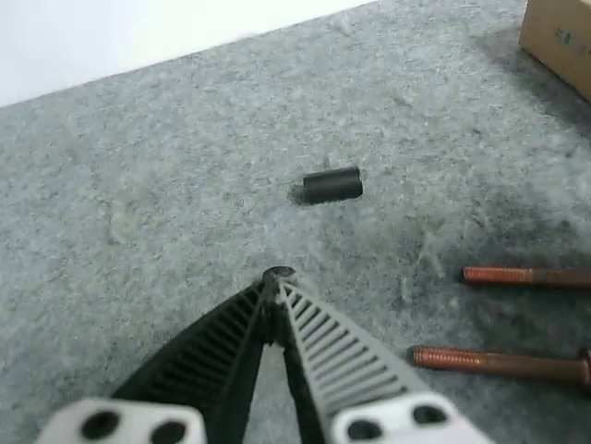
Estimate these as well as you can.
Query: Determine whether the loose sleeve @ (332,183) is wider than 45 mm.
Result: No.
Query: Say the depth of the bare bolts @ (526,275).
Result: 194 mm.
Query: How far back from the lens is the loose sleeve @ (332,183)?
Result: 245 mm.
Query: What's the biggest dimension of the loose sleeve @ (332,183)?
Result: 35 mm.
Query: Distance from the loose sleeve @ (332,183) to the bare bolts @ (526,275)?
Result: 110 mm.
